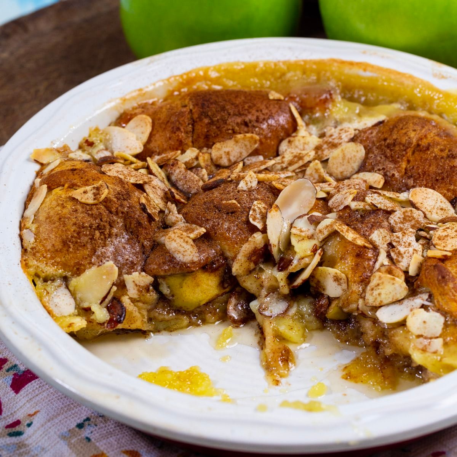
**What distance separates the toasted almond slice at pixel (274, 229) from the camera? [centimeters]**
34.6 cm

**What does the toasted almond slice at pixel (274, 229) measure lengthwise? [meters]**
0.024 m

